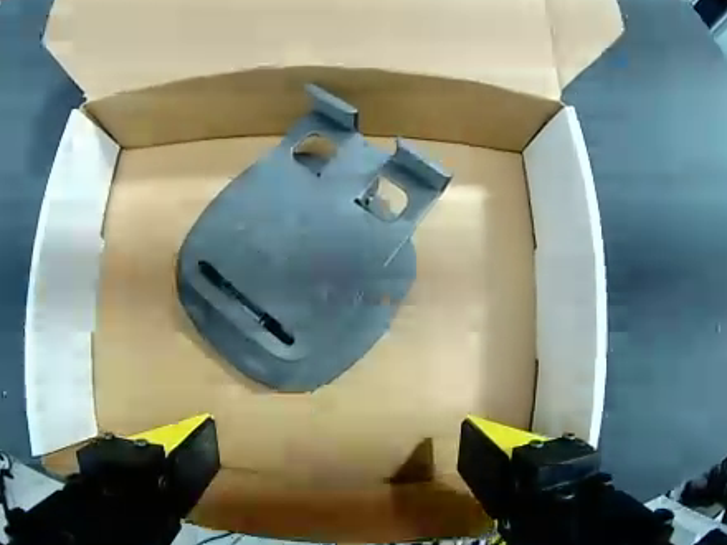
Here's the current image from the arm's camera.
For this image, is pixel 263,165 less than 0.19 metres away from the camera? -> Yes
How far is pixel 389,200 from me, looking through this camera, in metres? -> I'd say 0.128 metres.
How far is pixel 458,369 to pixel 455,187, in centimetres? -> Around 7.0 centimetres, point to point.
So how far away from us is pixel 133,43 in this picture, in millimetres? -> Its depth is about 92 millimetres.
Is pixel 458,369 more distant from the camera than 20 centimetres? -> No
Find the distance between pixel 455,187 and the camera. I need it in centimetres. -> Roughly 13.3 centimetres.
